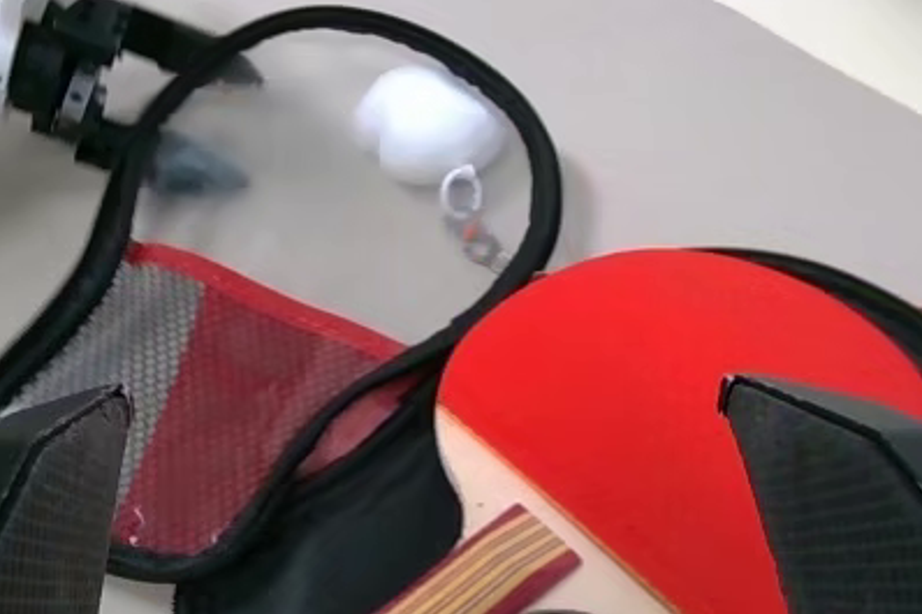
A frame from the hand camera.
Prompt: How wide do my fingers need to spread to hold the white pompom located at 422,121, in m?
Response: About 0.057 m across.

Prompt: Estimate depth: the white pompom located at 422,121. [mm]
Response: It's roughly 405 mm from the lens.

